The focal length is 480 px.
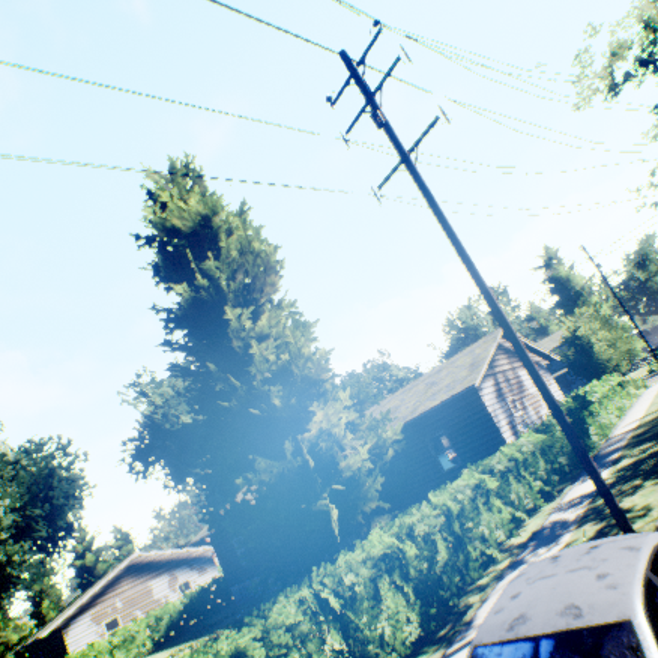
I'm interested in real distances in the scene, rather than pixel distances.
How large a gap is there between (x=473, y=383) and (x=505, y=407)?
3.29m

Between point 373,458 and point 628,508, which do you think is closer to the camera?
point 628,508

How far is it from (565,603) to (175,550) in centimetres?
3578

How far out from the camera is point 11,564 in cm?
3111

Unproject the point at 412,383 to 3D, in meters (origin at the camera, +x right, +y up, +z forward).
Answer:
(4.49, -2.97, 25.36)

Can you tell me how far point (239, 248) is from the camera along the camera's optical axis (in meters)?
21.3

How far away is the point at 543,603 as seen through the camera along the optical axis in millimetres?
3513

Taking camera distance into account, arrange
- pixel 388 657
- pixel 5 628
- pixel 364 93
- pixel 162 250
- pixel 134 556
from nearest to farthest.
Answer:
pixel 388 657 → pixel 364 93 → pixel 162 250 → pixel 134 556 → pixel 5 628

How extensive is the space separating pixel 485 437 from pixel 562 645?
16.0m

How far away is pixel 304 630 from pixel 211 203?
19.2m

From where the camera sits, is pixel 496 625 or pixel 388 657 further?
pixel 388 657

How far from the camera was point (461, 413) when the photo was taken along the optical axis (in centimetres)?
1883

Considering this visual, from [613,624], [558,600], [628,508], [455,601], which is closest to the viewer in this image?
[613,624]

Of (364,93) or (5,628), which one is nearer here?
(364,93)

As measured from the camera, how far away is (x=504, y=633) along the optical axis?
11.4ft

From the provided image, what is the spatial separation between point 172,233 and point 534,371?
17.8 metres

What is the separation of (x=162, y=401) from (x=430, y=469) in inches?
1260

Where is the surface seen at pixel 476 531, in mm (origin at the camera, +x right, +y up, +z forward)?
(3513, -4784, 10845)

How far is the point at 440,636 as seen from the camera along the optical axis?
824 centimetres

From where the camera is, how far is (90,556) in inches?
2153

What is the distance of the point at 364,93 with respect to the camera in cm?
1137

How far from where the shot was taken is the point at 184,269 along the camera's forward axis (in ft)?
72.0

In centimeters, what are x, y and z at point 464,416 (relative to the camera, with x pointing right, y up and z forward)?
(546, -353, 1875)
